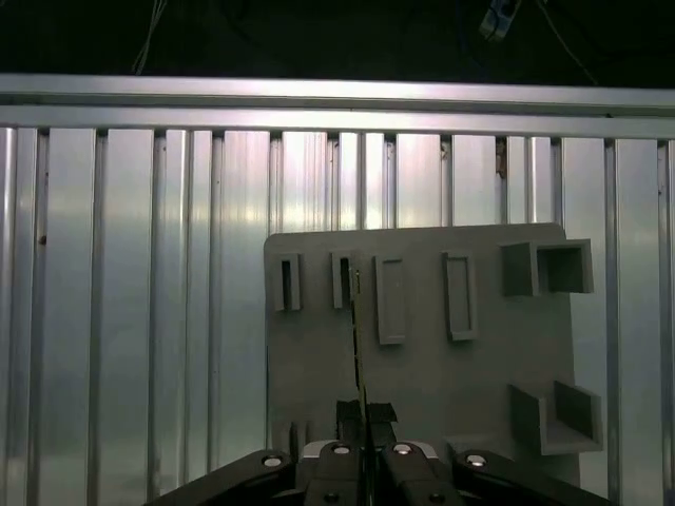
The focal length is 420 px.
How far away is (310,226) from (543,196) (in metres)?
0.17

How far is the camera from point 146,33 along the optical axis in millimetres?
1120

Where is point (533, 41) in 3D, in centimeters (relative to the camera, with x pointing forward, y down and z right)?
(115.0, -60.6, 54.9)

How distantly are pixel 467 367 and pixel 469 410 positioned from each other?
0.03 meters

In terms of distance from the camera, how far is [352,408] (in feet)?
0.50

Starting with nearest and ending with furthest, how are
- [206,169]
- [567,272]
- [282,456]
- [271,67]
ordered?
1. [282,456]
2. [567,272]
3. [206,169]
4. [271,67]

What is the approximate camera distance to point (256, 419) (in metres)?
0.28

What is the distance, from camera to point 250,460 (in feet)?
0.34

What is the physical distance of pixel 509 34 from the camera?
114.7 centimetres

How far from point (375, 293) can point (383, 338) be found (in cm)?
3.0

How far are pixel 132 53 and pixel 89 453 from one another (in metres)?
1.15

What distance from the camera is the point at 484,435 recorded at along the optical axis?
0.916ft

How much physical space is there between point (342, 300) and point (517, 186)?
0.490 feet

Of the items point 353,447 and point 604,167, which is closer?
point 353,447

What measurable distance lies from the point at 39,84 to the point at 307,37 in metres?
0.98

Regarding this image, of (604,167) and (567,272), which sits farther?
(604,167)

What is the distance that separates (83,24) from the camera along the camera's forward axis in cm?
111.9

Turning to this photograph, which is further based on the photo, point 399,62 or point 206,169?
point 399,62

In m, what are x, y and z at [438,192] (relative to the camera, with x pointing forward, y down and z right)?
(0.292, -0.047, 0.072)

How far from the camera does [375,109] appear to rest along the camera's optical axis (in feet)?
0.99

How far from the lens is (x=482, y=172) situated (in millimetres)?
294

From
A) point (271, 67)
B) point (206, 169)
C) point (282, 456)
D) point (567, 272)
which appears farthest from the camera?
point (271, 67)

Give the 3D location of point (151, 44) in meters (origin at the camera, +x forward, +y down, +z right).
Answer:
(1.119, -0.580, -0.498)
